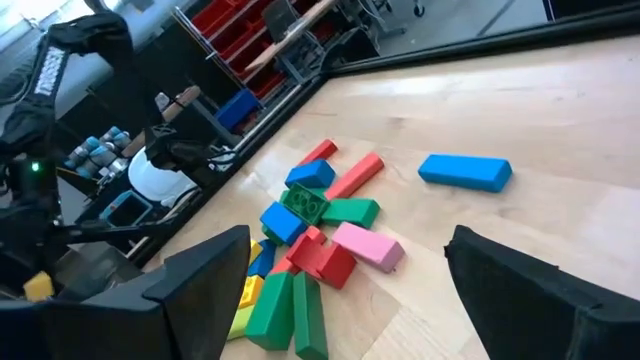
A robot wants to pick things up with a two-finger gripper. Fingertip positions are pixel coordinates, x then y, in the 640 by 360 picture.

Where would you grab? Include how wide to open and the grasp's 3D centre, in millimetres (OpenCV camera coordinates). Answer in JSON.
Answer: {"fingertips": [[443, 196], [475, 154]], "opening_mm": 51, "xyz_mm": [121, -6, 282]}

